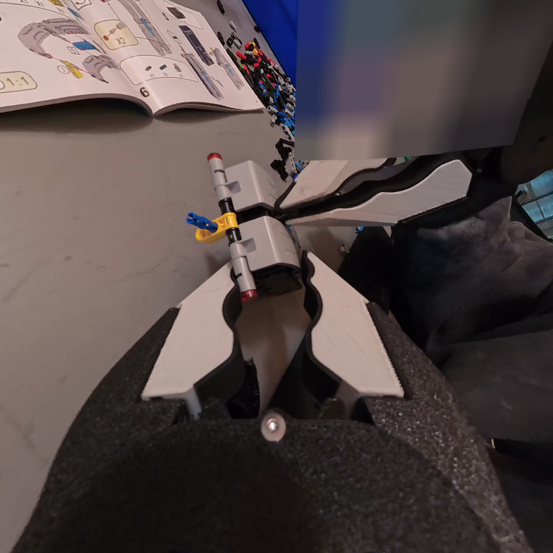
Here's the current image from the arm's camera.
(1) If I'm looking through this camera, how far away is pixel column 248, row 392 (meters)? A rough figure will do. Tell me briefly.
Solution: From the lens, pixel column 248, row 392 is about 0.16 meters away.
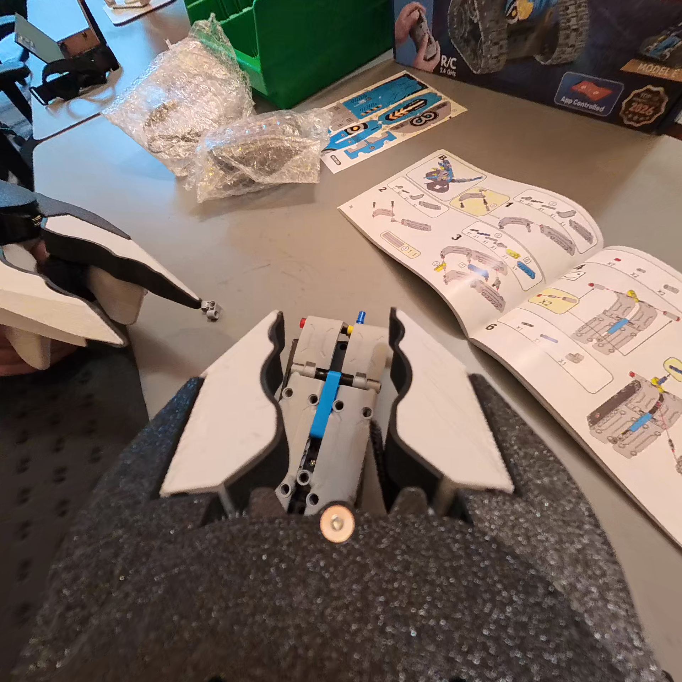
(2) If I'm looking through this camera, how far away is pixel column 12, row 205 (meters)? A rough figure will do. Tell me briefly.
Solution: From the lens, pixel column 12, row 205 is about 0.16 meters away.
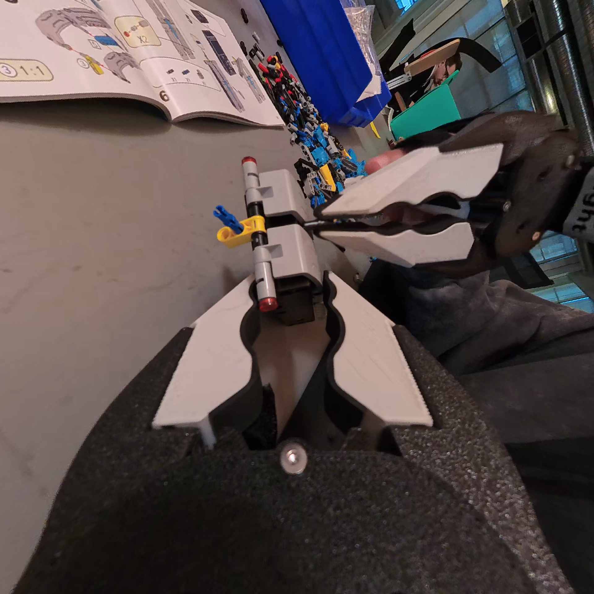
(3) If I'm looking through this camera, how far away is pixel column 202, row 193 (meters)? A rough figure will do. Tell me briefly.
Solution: From the lens, pixel column 202, row 193 is about 0.19 meters away.
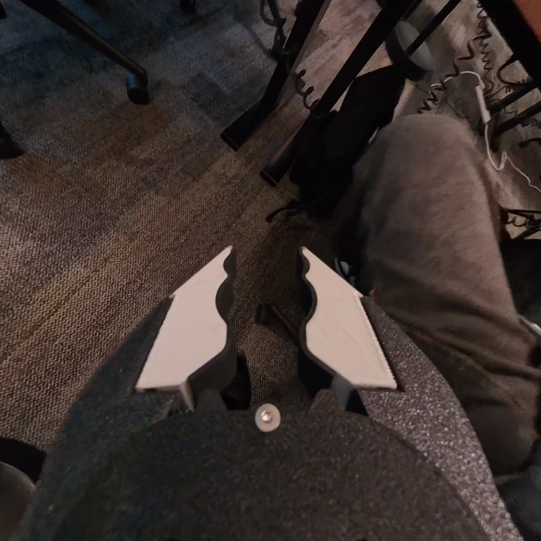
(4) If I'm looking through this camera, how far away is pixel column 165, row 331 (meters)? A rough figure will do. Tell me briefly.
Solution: From the lens, pixel column 165, row 331 is about 0.08 meters away.
